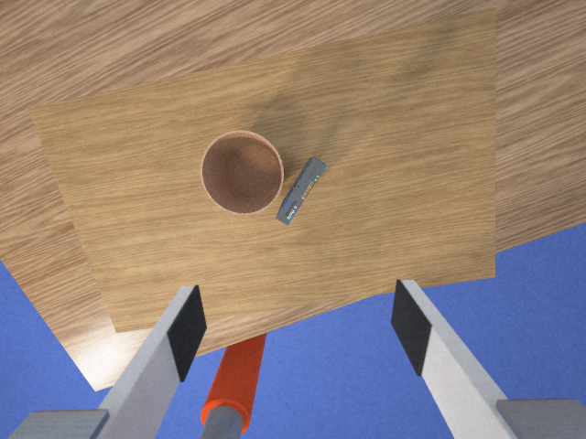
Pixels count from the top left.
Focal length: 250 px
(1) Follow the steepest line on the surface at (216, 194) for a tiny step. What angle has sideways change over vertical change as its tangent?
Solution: approx. 4°
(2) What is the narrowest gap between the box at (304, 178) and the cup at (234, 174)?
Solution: approx. 0.4in
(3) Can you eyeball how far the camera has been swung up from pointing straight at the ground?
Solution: approx. 13°
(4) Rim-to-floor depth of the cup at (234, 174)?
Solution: approx. 3.1in
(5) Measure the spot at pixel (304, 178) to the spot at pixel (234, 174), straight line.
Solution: approx. 5.9in
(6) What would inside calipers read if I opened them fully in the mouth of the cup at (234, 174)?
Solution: approx. 3.6in
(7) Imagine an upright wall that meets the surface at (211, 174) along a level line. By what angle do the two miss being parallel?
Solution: approx. 4°
